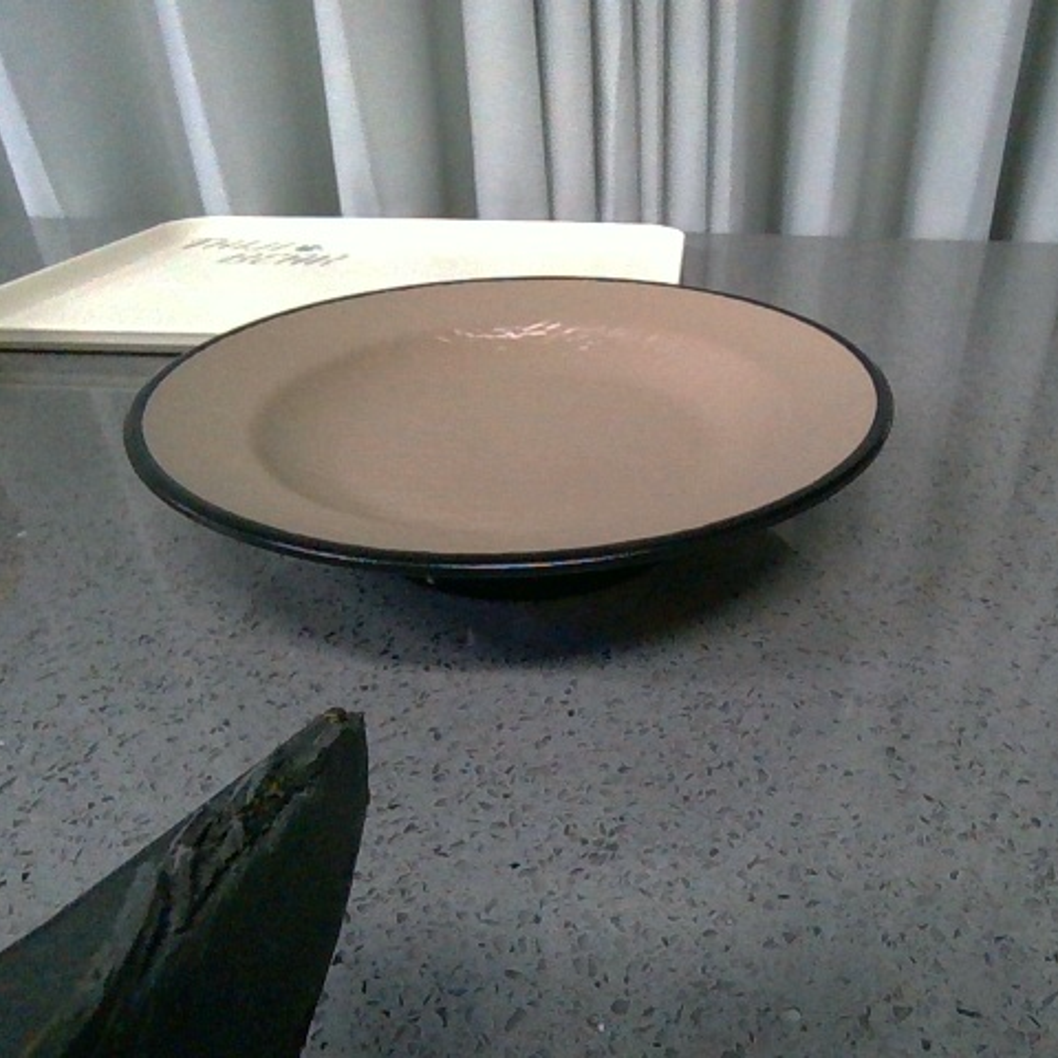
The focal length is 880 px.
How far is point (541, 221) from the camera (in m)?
0.689
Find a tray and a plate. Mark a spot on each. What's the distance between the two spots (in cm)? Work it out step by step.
Tray: at (175, 285), depth ≈ 53.2 cm
Plate: at (479, 428), depth ≈ 31.0 cm
Gap across the image ≈ 25.4 cm
Depth gap = 53.2 − 31.0 = 22.2 cm
Straight-line distance = √(gap across the image² + depth gap²) = √(25.4² + 22.2²) = 33.7 cm
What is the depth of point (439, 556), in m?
0.180
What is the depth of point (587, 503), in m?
0.271
